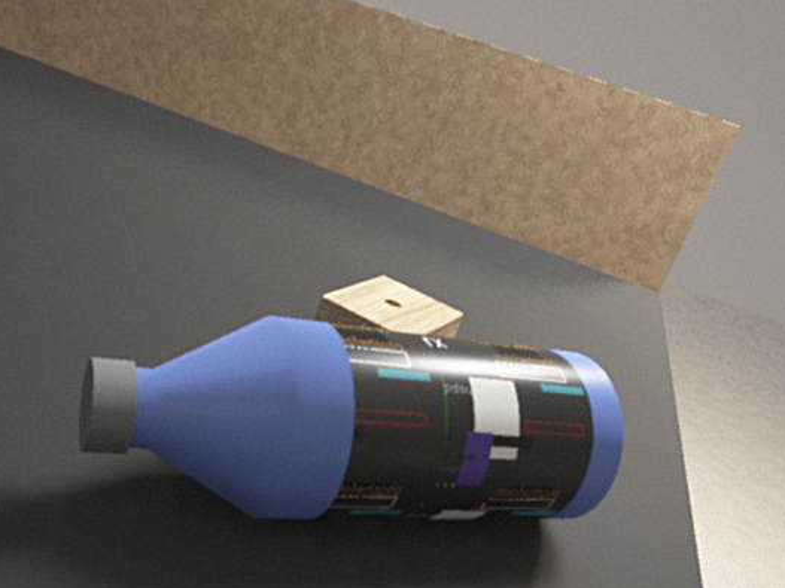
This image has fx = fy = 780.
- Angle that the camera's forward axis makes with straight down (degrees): 71
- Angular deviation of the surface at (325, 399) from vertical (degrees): 43
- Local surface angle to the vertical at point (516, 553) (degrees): 90
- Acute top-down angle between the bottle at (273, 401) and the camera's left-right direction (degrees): 23
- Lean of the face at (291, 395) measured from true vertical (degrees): 37
